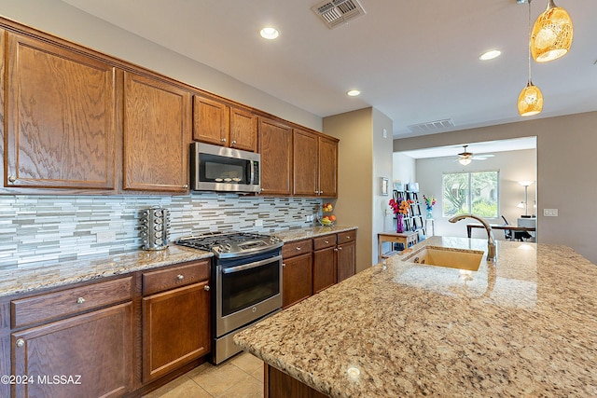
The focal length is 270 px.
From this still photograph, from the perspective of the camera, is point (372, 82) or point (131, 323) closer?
point (131, 323)

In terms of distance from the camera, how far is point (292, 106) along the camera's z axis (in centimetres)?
393

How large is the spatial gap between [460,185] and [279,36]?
25.4 ft

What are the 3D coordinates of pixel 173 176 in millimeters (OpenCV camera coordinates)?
(-1038, -187, 2229)

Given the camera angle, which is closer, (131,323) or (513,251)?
(131,323)

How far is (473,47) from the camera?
2.41 metres

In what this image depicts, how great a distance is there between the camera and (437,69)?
2832 millimetres

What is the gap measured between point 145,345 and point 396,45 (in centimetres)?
308

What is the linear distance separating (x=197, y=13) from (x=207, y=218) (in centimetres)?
180

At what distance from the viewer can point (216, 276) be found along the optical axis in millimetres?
2123

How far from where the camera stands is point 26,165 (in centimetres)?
154

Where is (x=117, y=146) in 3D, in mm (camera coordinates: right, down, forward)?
(-1295, -373, 1908)

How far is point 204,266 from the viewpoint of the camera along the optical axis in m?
2.09

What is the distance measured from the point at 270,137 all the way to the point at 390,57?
150cm

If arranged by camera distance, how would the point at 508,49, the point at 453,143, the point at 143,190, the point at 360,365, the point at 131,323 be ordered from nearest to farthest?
the point at 360,365 → the point at 131,323 → the point at 143,190 → the point at 508,49 → the point at 453,143

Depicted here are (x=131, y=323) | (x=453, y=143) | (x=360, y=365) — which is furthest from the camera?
(x=453, y=143)

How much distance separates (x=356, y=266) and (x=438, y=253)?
1.94 meters

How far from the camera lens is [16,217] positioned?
1.71 metres

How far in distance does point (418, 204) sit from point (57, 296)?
8.11m

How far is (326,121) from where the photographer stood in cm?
443

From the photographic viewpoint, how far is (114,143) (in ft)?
6.21

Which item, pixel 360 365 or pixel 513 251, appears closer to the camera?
pixel 360 365

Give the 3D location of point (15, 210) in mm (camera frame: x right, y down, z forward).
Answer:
(-1804, 71, 1703)
